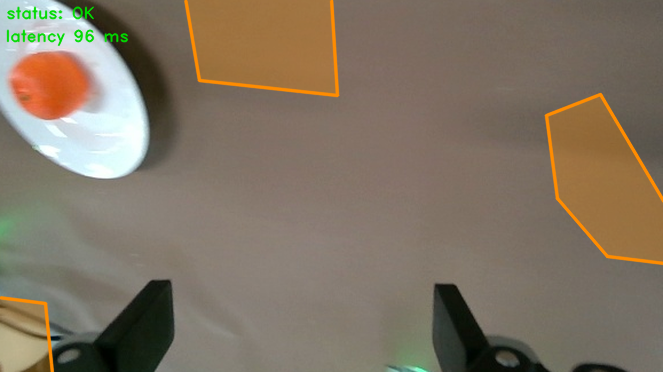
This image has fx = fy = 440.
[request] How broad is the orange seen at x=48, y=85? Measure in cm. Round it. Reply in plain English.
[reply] 7 centimeters wide.
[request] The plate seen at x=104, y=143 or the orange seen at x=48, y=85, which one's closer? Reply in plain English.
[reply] The orange is closest.
